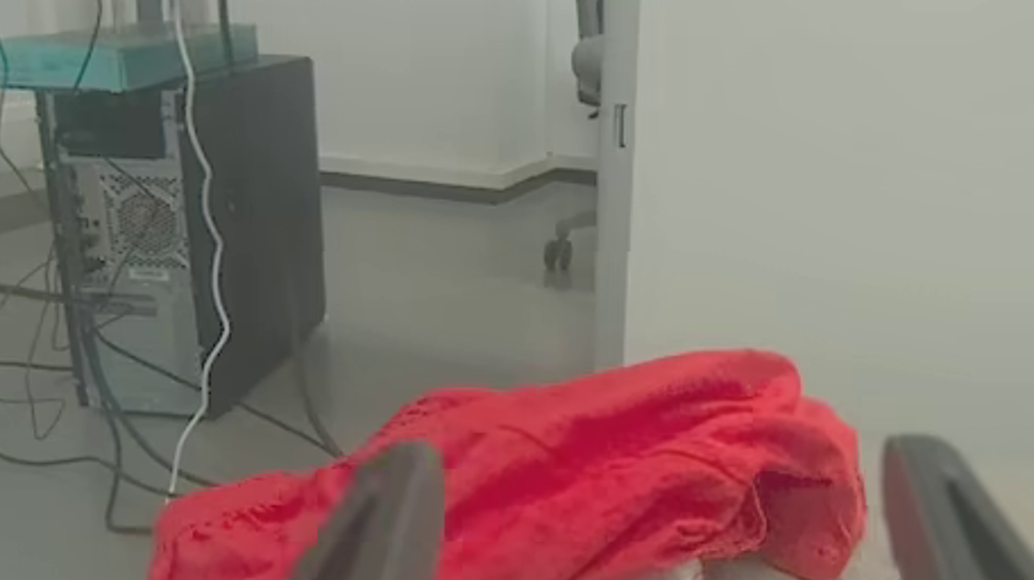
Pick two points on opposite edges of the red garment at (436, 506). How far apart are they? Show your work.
Real span ≈ 26.8 cm
Opposite edges: (157, 539), (856, 457)
Apparent span = √((856 − 157)² + (539 − 457)²) = 704 px
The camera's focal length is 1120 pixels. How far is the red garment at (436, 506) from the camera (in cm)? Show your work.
Distance from the camera = focal length × real span ÷ apparent span = 1120 × 26.8 ÷ 704 = 42.6 cm
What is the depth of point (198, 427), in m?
1.513
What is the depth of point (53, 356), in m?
1.717
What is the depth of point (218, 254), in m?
1.400
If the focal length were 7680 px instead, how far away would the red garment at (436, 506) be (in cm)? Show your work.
Distance from the camera = focal length × real span ÷ apparent span = 7680 × 26.8 ÷ 704 = 292.4 cm
